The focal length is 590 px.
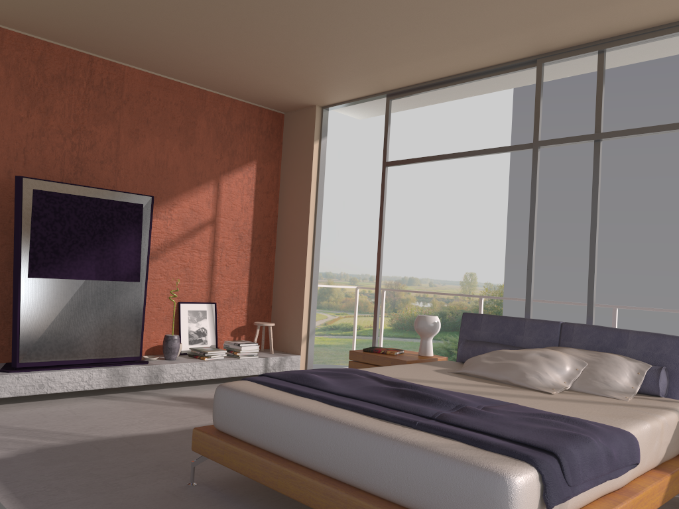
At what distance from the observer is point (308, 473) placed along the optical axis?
2599 mm

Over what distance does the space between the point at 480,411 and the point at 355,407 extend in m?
0.57

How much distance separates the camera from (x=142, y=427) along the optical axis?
431 cm

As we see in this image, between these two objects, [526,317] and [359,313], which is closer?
[526,317]

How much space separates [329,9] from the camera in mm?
4356

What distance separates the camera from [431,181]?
24.2 m

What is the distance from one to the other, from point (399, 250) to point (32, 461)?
21.1m

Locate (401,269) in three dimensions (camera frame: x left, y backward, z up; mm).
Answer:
(-2530, -24000, -609)

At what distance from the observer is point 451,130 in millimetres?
24388

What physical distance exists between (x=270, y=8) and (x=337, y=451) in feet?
10.9

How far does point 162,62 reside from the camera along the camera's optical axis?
5.70 m

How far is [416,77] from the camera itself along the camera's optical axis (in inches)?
224

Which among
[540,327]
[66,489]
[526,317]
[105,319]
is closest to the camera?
[66,489]

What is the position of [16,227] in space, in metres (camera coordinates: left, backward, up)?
(2.62, -4.77, 0.22)

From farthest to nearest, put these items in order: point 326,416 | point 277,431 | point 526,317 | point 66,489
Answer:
point 526,317 → point 66,489 → point 277,431 → point 326,416

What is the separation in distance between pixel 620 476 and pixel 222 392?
76.7 inches

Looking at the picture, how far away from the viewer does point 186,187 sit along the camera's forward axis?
20.6 ft

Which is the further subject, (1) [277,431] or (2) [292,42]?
(2) [292,42]

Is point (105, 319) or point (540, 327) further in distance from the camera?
point (105, 319)

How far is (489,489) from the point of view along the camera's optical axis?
1998 mm

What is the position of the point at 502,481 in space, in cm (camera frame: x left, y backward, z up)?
(-55, -198, -77)

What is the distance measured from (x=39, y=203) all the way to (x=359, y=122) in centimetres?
2007

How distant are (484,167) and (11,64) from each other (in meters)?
21.4
